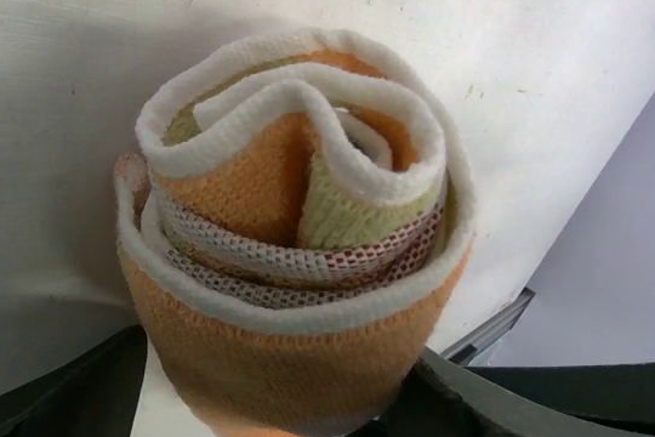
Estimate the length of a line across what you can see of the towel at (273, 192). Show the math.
True size ≈ 7.8 cm
Opposite edges: (193, 67), (398, 386)
Size in the image = √((398 - 193)² + (386 - 67)²) = 379 px
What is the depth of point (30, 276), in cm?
11.3
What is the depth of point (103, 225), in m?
0.119
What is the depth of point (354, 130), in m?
0.085
